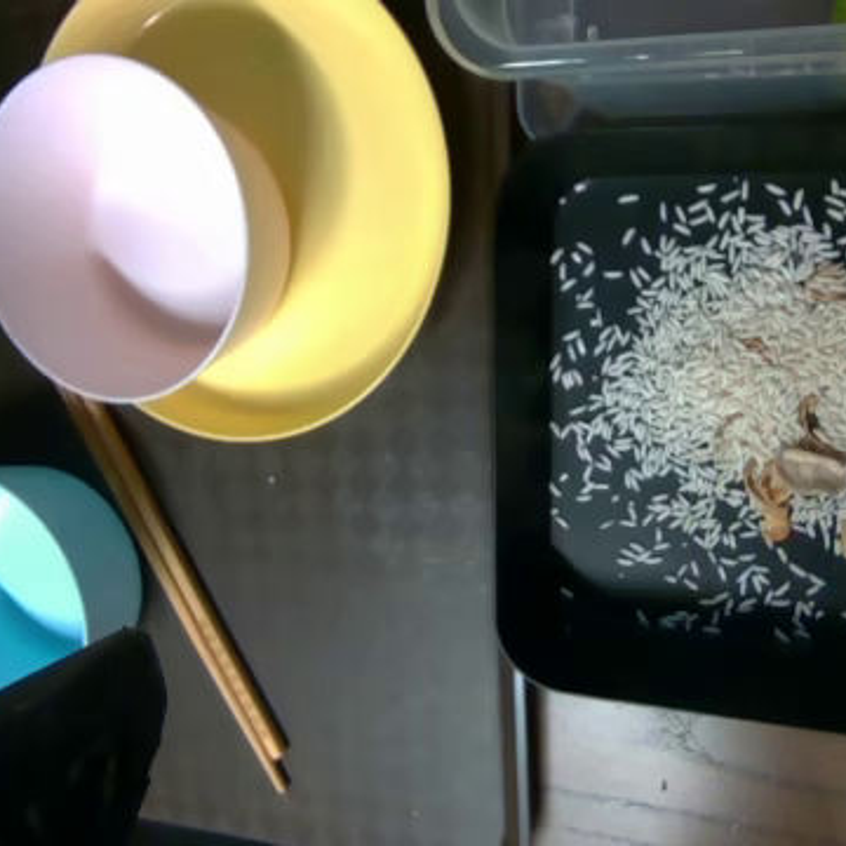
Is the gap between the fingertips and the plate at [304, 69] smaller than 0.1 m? No.
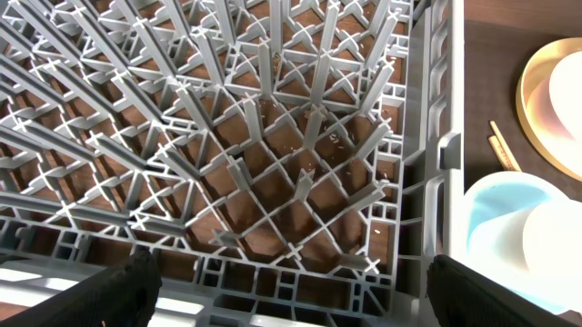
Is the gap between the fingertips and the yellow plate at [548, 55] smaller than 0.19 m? No.
